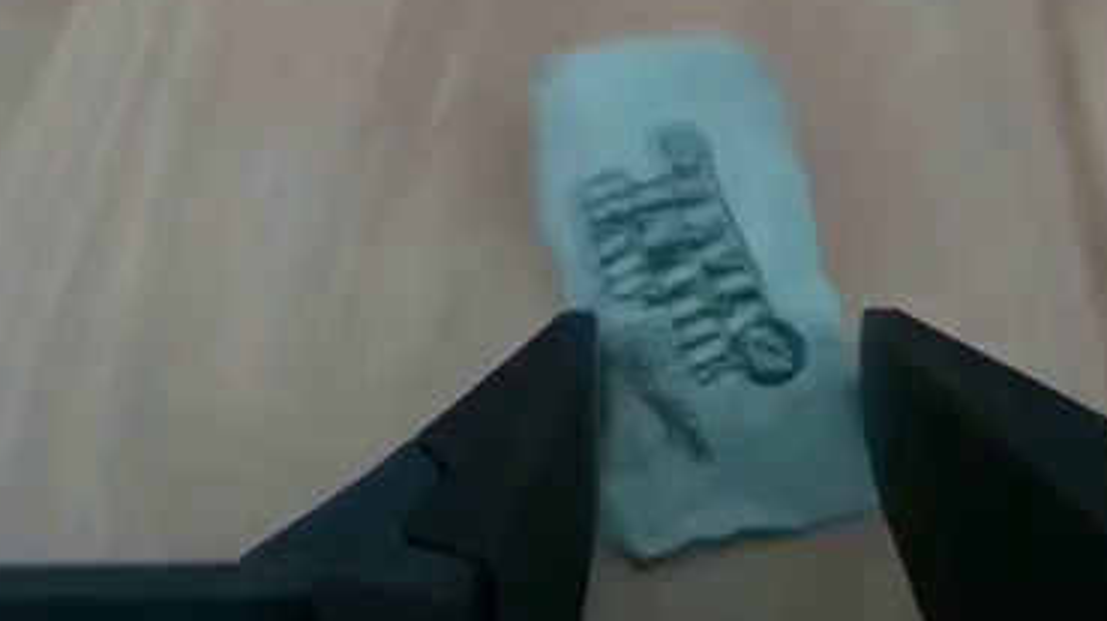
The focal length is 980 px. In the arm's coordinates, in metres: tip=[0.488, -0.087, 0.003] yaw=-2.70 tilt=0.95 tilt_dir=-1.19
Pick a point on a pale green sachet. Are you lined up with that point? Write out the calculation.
Pale green sachet: pixel (685, 253)
Spot straight below the gripper: (719, 348)
Error right in the image ~ -0.004 m
Error up in the image ~ 0.012 m
Image right, in the arm's axes = (cos(yaw), sin(yaw)) = (cos(-2.70), sin(-2.70)) = (-0.904, -0.427)
Image up, in the arm's axes = (-sin(yaw), cos(yaw)) = (0.427, -0.904)
Move = error right * image right + error up * image up = -0.004 * (-0.904, -0.427) + 0.012 * (0.427, -0.904) = (0.009, -0.009) m
New position = tip + move = (0.488, -0.087) + (0.009, -0.009) = (0.497, -0.096) m
Distance to move = sqrt(0.009**2 + (-0.009)**2) = 0.013 m
Lined up (within 0.02 m)? 0.013 < 0.02, so yes
